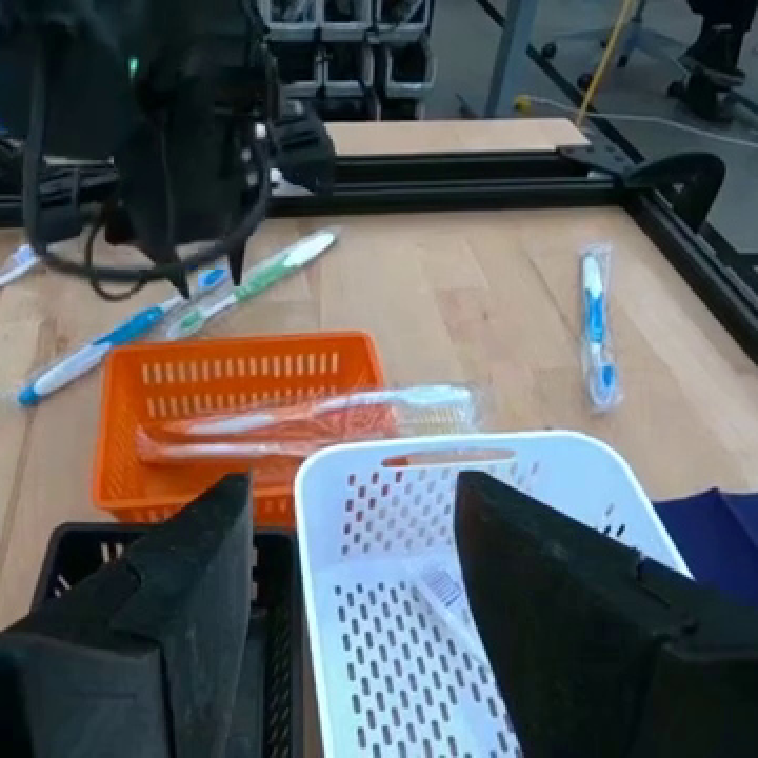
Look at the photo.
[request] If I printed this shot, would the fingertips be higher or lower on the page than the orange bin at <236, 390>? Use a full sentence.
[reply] In the shot, the fingertips appear lower than the orange bin at <236, 390>.
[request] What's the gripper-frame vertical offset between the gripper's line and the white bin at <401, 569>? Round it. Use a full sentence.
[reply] The up/down move of the end effector in its own frame that lines it up with the white bin at <401, 569> is 6 inches down.
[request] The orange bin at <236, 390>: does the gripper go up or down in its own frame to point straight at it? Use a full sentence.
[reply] In gripper coordinates, pointing straight at the orange bin at <236, 390> requires the gripper to move down.
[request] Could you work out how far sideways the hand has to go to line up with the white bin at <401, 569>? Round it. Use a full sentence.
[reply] Taken left-right from the claw, the white bin at <401, 569> is located 2 inches right.
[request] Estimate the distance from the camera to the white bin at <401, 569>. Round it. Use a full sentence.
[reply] Along the camera's viewing axis, the white bin at <401, 569> is 14 inches out.
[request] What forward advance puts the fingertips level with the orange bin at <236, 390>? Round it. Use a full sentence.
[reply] The fingertips would draw even with the orange bin at <236, 390> after a forward move of 11 inches.
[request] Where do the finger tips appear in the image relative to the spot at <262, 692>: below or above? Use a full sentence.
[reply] In the image, the finger tips are above the spot at <262, 692>.
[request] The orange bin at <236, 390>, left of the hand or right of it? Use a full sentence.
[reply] With respect to the fingers, the orange bin at <236, 390> is located on the left.
